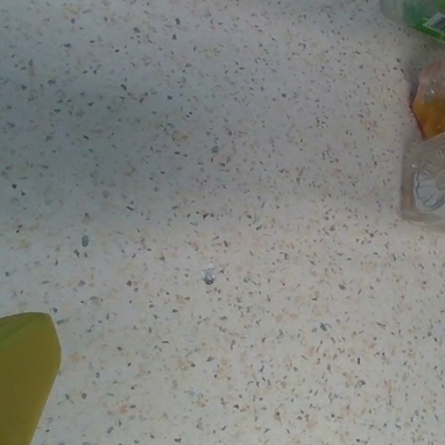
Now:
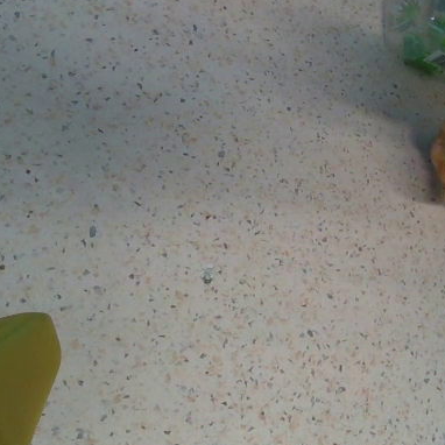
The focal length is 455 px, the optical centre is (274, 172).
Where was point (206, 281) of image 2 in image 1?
[208, 282]
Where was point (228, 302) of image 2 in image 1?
[233, 301]
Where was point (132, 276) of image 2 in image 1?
[129, 283]
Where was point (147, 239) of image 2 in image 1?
[142, 244]
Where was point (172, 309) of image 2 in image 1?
[174, 313]
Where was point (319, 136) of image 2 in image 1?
[319, 121]
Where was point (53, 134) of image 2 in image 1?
[37, 145]
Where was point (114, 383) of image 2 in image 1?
[119, 394]
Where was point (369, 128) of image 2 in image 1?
[373, 107]
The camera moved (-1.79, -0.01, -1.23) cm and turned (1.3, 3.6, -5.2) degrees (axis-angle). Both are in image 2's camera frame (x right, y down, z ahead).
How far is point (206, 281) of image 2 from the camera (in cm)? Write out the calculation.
Same point in image 1: (208, 282)
Lens distortion: small
Without the rotation = (208, 282) rotated by (-1.3, -3.6, 5.2) degrees = (168, 286)
Parallax in x = 168 − 206 = -38 px
Pixels from centre = 168 − 274 = -106 px
Depth = (focal length × move right − pixels from centre × move ahead) / parallax = (455 × (-1.79) − (-106) × (-1.23)) / (-38) = (-814.45 − 130.38) / (-38) = -944.83 / (-38) = 24.9 cm
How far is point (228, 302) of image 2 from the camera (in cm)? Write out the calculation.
Same point in image 1: (233, 301)
Lens distortion: small
Without the rotation = (233, 301) rotated by (-1.3, -3.6, 5.2) degrees = (191, 308)
Parallax in x = 191 − 228 = -37 px
Pixels from centre = 191 − 274 = -83 px
Depth = (focal length × move right − pixels from centre × move ahead) / parallax = (455 × (-1.79) − (-83) × (-1.23)) / (-37) = (-814.45 − 102.09) / (-37) = -916.54 / (-37) = 24.8 cm
